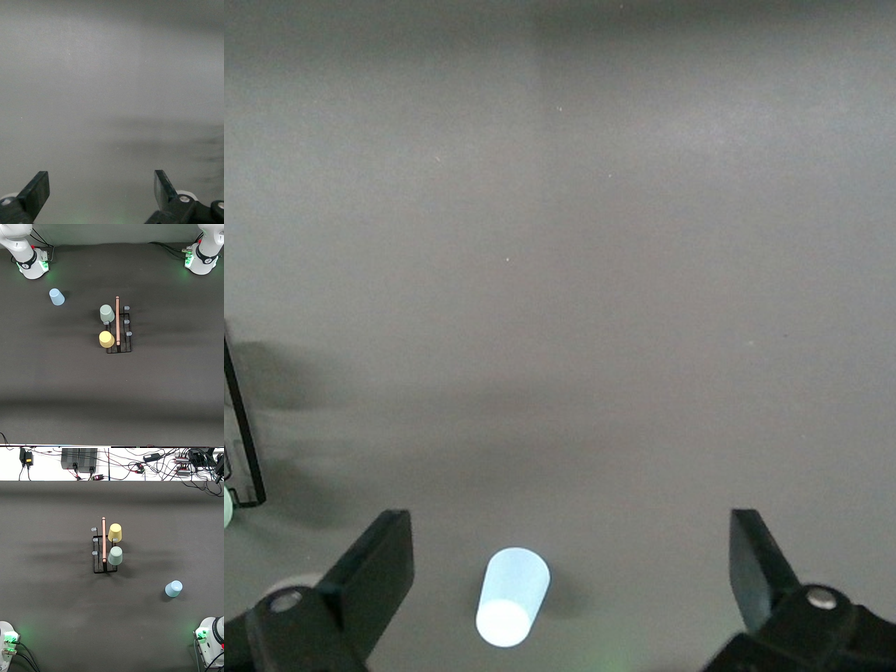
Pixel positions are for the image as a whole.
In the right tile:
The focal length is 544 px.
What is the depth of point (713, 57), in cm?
51.0
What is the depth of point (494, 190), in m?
0.548
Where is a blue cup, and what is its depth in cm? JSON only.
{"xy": [512, 598], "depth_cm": 55.6}
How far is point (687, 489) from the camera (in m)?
0.608
